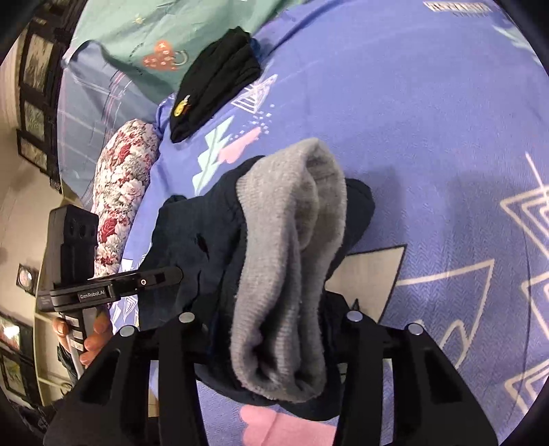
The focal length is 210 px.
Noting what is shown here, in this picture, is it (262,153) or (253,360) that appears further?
(262,153)

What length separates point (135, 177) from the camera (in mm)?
597

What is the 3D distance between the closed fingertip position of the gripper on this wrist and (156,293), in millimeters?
130

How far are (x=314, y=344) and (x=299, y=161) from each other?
0.258 feet

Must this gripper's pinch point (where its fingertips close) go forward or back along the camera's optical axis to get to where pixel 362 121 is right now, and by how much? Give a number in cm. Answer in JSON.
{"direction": "forward", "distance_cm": 3.8}

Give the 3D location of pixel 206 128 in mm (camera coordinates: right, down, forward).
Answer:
(-143, -207, 410)

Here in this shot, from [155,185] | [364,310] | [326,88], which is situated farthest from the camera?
[155,185]

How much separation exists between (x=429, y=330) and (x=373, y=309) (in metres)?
0.038

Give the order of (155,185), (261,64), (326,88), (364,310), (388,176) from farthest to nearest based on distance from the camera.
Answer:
(155,185) > (261,64) > (326,88) > (388,176) > (364,310)

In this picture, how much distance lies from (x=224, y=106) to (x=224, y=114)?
21 millimetres

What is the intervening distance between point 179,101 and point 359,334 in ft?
1.761

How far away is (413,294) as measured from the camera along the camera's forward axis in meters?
0.095

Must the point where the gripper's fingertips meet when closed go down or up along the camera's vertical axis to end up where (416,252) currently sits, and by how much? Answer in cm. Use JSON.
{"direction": "up", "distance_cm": 2.0}

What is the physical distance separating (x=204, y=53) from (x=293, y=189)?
0.510 meters

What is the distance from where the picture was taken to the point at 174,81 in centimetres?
59.5

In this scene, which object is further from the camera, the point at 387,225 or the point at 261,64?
the point at 261,64

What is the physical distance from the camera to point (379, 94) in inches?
6.37

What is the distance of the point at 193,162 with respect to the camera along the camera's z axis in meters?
0.401

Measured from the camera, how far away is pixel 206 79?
1.104 feet

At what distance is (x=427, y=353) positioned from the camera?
0.168 ft

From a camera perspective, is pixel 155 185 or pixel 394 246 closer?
pixel 394 246

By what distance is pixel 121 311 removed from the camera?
383 mm

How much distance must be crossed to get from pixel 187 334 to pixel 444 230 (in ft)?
0.479

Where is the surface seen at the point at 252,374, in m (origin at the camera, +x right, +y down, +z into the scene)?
(-0.008, 0.059, 0.067)

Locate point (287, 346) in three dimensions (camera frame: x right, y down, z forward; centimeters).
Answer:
(0.6, 4.6, 7.0)

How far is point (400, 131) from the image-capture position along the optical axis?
138 millimetres

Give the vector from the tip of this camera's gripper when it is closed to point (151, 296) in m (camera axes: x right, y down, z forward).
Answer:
(-0.122, 0.035, 0.048)
